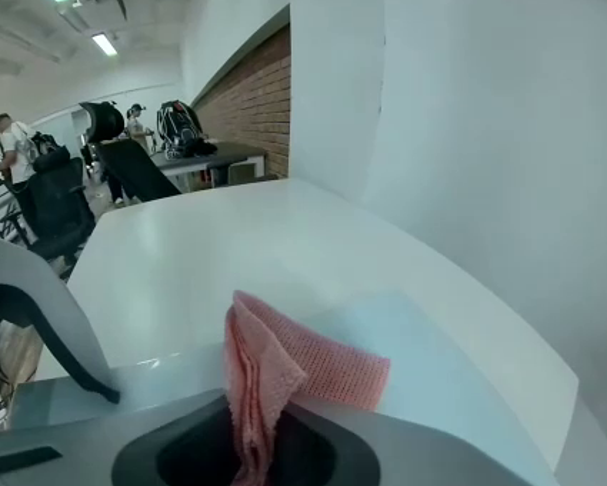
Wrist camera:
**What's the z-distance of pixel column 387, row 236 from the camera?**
0.411 m

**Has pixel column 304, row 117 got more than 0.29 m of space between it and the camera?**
yes

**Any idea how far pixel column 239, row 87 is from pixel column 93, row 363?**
2.111 m

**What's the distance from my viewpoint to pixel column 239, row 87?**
1.612 m

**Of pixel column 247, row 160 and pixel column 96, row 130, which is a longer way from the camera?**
pixel column 247, row 160

